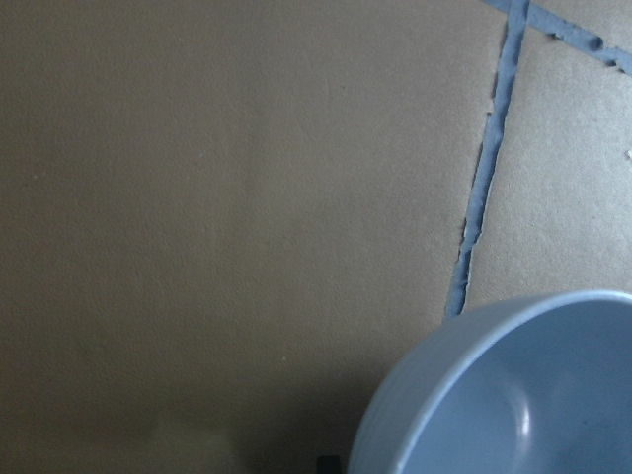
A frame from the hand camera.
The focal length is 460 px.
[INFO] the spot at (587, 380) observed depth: 17.8 centimetres
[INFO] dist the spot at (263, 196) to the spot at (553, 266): 14.0 centimetres
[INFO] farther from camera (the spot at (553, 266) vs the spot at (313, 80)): the spot at (553, 266)
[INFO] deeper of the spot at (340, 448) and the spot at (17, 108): the spot at (340, 448)
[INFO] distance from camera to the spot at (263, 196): 16.3 centimetres
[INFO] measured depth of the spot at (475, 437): 18.5 centimetres
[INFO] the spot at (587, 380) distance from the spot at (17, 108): 22.0 centimetres
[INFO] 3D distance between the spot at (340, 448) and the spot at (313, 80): 14.0 centimetres
